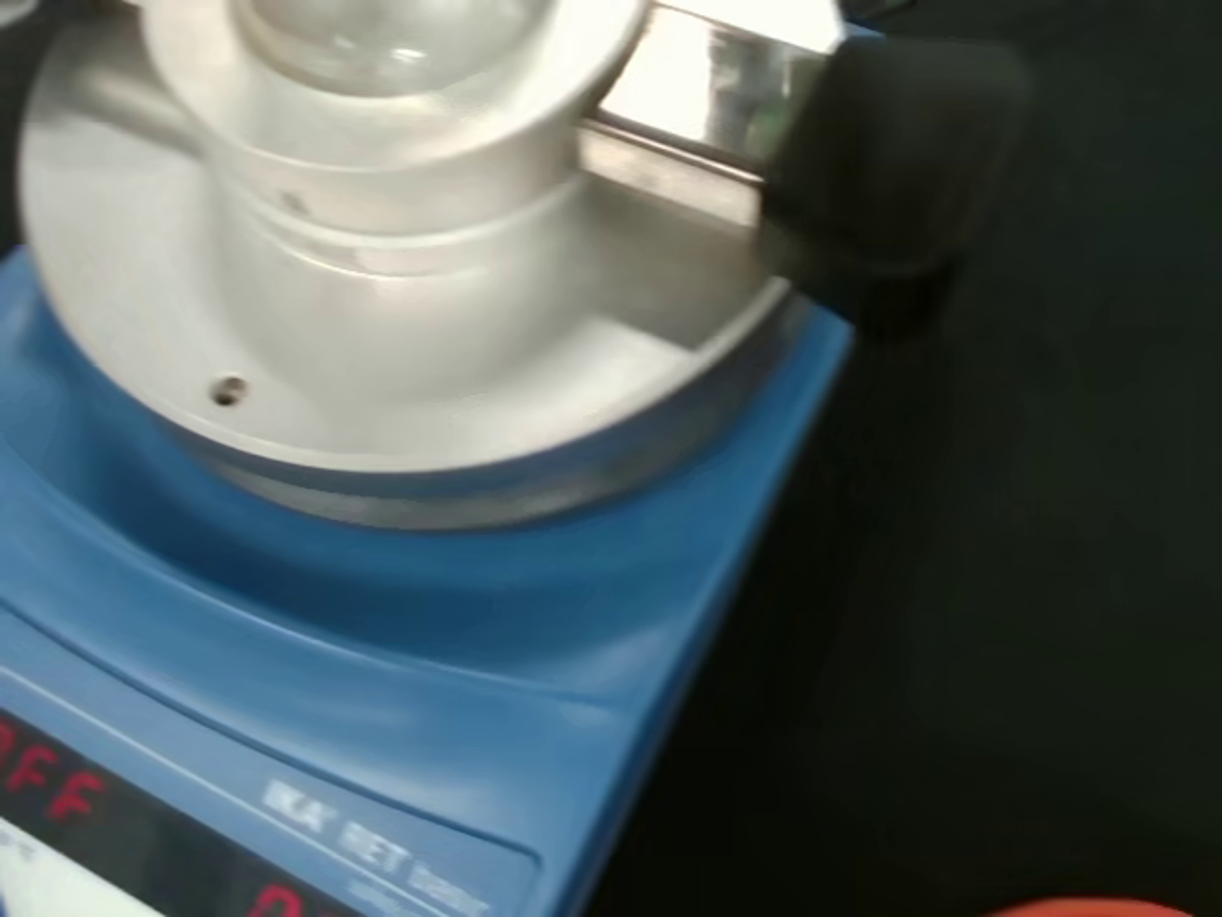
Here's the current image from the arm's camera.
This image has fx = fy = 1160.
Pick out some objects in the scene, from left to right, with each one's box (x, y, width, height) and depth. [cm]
blue hotplate stirrer: [0, 0, 1023, 917], 18.0 cm
silver metal heating block: [21, 0, 823, 529], 18.5 cm

